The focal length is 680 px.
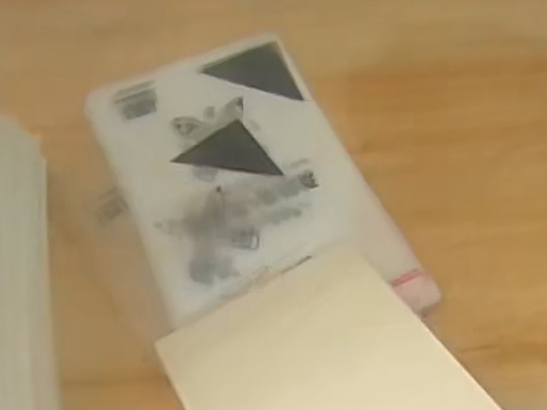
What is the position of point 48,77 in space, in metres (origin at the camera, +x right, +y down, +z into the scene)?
(-0.236, -0.134, 0.706)

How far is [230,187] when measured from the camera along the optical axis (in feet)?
2.01

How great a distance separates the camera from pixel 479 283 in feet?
1.89

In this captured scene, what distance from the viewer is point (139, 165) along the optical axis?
619 millimetres

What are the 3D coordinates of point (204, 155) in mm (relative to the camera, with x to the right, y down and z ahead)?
(-64, -46, 626)

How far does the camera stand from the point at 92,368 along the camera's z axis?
52.9 cm

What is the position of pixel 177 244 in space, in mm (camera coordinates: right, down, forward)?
(-84, 34, 586)

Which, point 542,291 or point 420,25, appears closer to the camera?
point 542,291

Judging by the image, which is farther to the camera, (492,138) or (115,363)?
(492,138)

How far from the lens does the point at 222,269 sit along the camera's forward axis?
0.58 meters

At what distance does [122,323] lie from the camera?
1.797 ft

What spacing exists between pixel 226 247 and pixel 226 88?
0.17 metres

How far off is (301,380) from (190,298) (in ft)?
0.38

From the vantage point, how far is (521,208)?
60.9cm

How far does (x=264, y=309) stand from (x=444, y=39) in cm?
35.7

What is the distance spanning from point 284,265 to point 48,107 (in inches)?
11.88

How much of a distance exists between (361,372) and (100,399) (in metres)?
0.20

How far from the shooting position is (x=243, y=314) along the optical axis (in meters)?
0.56

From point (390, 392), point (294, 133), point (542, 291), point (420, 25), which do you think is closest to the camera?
point (390, 392)

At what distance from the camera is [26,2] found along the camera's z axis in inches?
28.28

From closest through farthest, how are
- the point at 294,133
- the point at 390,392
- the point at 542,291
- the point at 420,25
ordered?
the point at 390,392
the point at 542,291
the point at 294,133
the point at 420,25

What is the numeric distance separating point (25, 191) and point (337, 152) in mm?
274

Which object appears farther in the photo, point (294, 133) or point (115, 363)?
point (294, 133)
